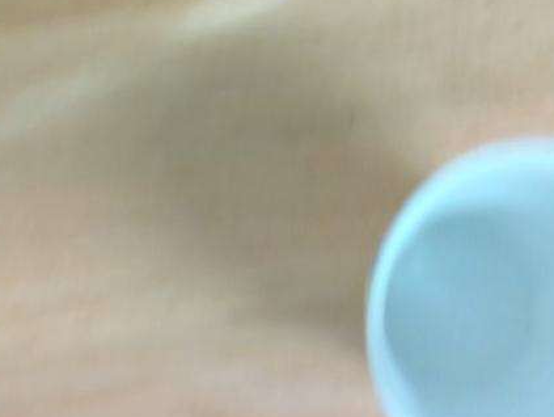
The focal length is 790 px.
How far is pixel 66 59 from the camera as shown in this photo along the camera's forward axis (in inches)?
10.23

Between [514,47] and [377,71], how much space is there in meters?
0.048

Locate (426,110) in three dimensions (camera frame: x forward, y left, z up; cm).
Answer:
(26.8, -5.0, 3.3)

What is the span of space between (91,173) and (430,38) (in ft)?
0.402

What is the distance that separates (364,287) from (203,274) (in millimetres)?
53

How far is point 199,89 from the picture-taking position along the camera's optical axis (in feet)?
0.861

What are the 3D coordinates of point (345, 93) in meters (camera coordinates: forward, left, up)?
(0.266, -0.023, 0.039)

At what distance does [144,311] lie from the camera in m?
0.258

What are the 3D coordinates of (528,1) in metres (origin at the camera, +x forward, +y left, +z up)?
(0.273, -0.086, 0.071)

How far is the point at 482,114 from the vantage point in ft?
0.884

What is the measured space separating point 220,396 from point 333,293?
0.161 ft

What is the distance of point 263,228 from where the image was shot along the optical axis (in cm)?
26.2

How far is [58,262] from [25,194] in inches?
0.97

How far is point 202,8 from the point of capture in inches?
10.38

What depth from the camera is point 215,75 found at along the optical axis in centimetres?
26.3

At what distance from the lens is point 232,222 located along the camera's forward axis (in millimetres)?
262

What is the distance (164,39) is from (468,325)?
0.454 ft

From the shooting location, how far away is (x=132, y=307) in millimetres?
258
